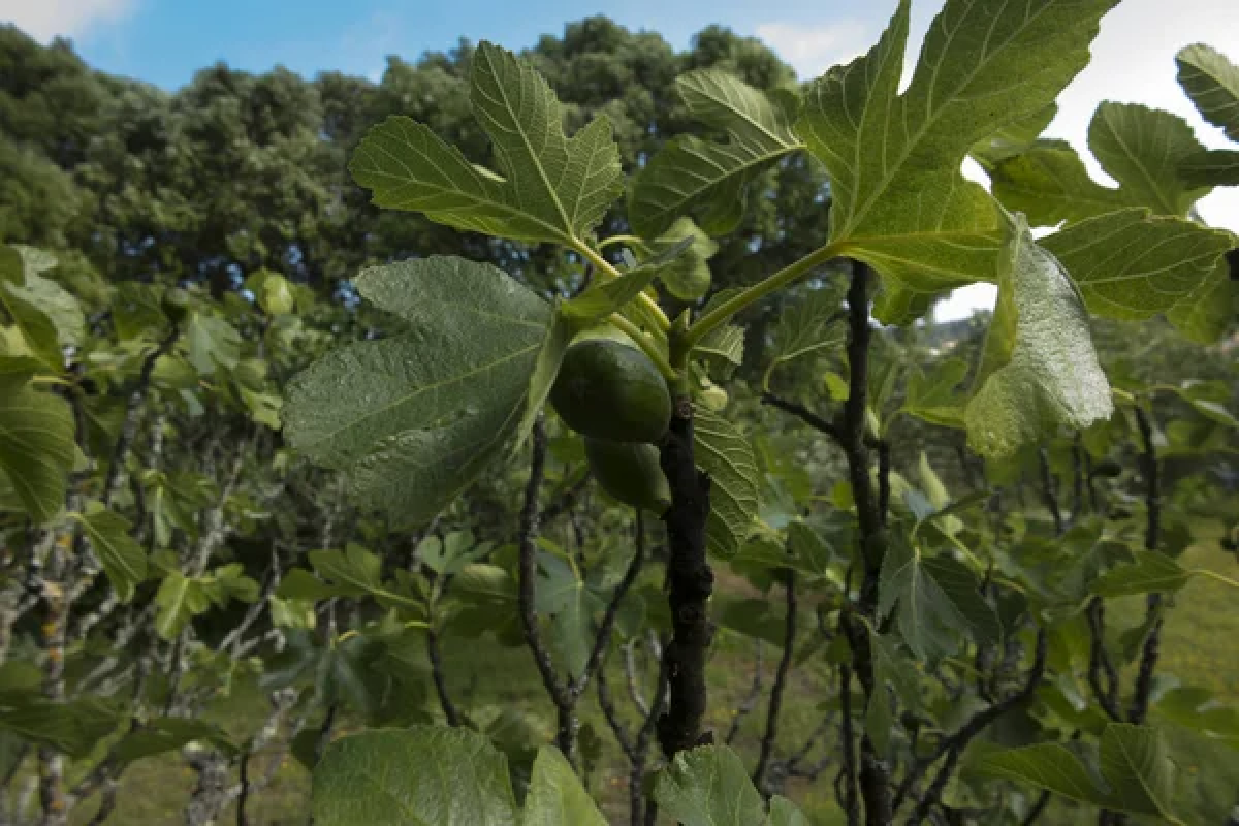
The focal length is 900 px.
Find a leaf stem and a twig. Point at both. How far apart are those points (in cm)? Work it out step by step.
Leaf stem: at (758, 292), depth ~ 37.2 cm
Twig: at (684, 585), depth ~ 36.0 cm
Difference across the image ~ 12.3 cm
Depth difference = 37.2 - 36.0 = 1.2 cm
Distance = sqrt(difference across the image**2 + depth difference**2) = sqrt(12.3**2 + 1.2**2) = 12.4 cm
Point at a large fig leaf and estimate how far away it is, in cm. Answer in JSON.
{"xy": [428, 385], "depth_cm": 31.7}
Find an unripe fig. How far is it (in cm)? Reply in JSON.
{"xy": [612, 393], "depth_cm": 35.2}
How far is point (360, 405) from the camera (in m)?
0.310
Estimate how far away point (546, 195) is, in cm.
38.2
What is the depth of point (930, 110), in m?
0.318
